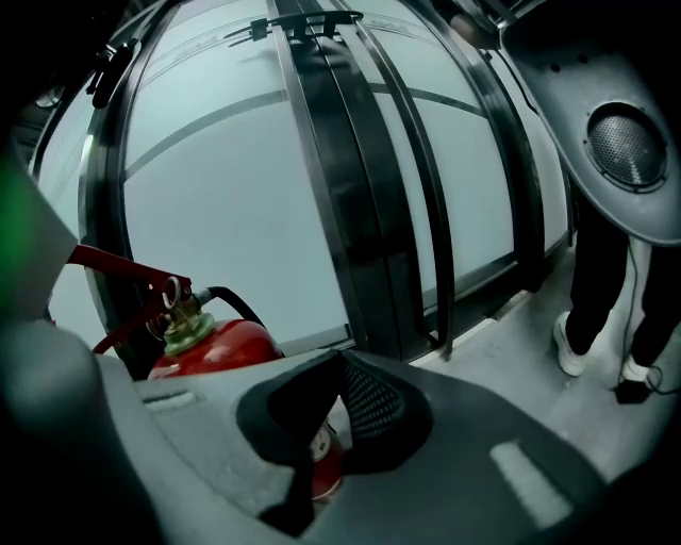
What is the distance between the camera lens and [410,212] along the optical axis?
1.282ft

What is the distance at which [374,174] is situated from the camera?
35.4 cm

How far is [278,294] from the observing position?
366 mm

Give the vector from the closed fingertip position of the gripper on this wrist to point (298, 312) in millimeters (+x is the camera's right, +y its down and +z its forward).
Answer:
(-103, 49, 277)

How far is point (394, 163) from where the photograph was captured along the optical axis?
35.8 cm

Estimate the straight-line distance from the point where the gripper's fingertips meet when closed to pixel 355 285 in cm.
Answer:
29.3

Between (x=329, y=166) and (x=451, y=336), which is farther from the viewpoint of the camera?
(x=451, y=336)

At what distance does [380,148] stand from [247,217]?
36.7 cm

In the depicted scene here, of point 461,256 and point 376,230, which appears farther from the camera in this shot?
point 461,256

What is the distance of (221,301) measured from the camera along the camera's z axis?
341 millimetres

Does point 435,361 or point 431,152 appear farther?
point 435,361

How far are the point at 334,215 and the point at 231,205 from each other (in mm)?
249

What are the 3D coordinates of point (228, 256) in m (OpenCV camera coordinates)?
(-0.267, -0.036, 0.328)

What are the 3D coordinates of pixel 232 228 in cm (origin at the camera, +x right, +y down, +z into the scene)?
(-25.3, -9.9, 32.0)

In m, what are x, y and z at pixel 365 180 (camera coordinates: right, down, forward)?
(0.055, -0.220, 0.355)

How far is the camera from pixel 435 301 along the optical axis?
1.511ft

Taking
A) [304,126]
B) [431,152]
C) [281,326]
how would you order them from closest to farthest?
1. [304,126]
2. [431,152]
3. [281,326]

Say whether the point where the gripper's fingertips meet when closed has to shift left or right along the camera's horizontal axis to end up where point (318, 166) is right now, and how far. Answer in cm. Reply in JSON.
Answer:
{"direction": "left", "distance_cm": 3.5}

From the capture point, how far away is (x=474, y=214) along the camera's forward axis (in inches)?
17.61

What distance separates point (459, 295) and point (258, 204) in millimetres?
658

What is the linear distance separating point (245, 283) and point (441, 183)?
0.51 m

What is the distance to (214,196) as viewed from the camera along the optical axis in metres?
0.30

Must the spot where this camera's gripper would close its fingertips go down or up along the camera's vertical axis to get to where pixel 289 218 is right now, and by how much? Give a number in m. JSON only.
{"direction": "up", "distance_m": 0.172}

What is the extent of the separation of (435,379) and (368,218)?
36.0 cm

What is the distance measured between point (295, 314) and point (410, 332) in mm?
345

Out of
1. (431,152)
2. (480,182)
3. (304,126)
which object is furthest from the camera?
(480,182)

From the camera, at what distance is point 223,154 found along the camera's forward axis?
0.28 metres
